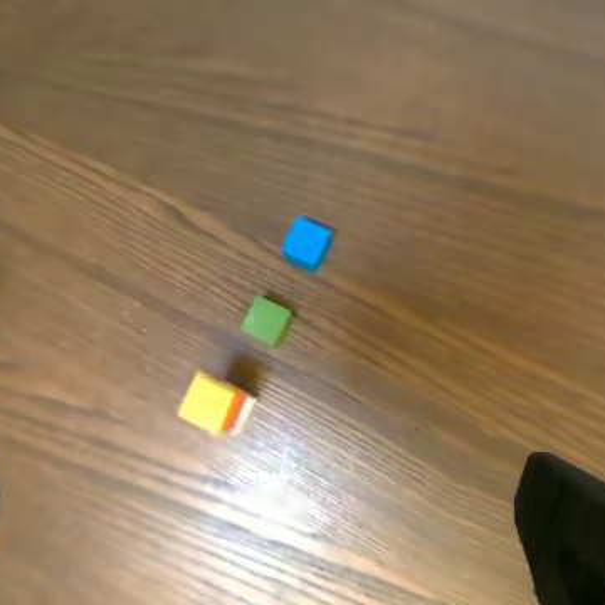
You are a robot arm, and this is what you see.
If the small blue cube seen at 308,242 stays put and the orange cube seen at 217,405 is nudged so they separate, which way is the orange cube seen at 217,405 nudged, left or right, as the camera sees it?
Left
Would the orange cube seen at 217,405 have a smaller row number than the small blue cube seen at 308,242 in an image array where row 0 is the top?
No
Suppose the small blue cube seen at 308,242 is dragged straight away from the orange cube seen at 217,405. Which way does it move in the camera's view, right or left?
Right
